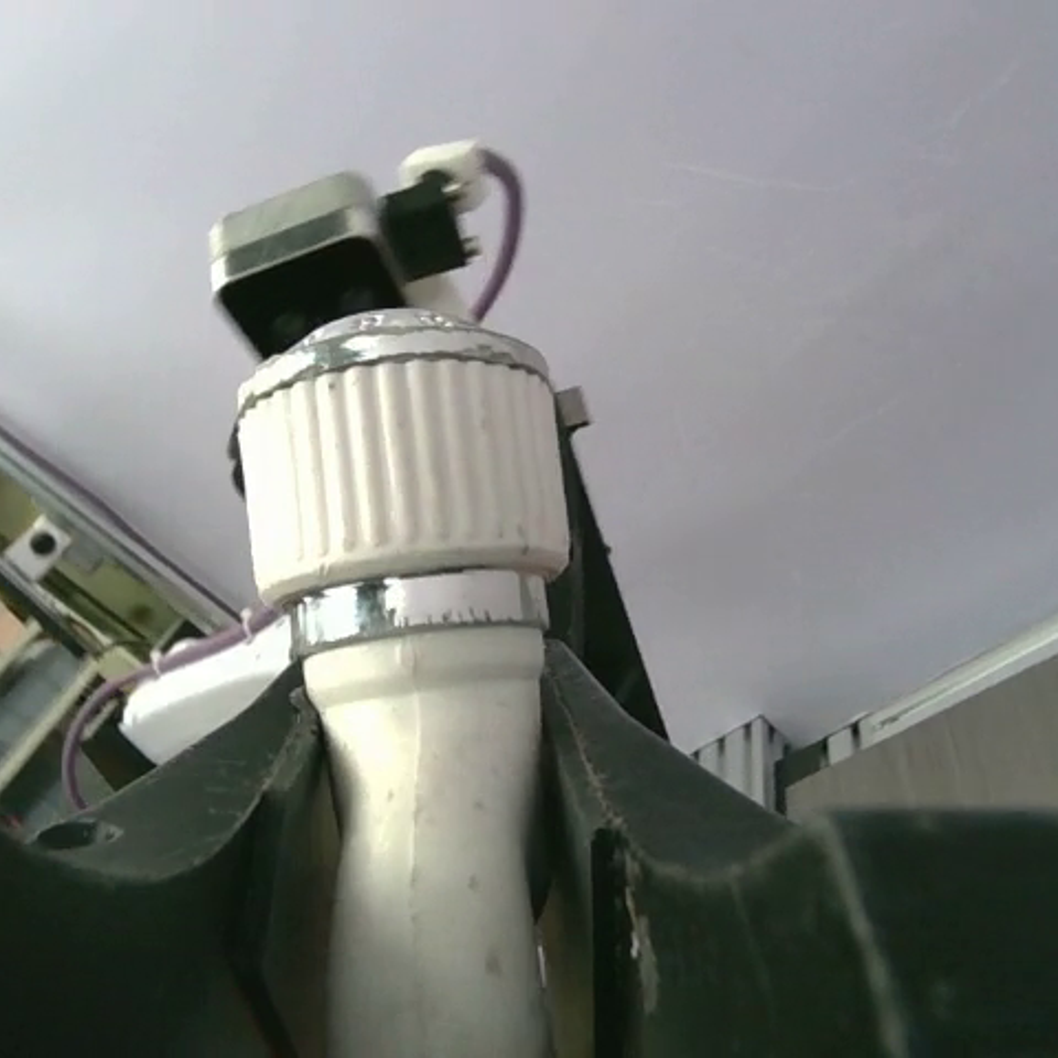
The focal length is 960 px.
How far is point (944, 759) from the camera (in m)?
0.641
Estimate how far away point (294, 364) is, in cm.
11.0
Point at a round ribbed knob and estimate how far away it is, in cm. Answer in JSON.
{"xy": [400, 419], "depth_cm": 10.3}
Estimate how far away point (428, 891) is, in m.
0.096
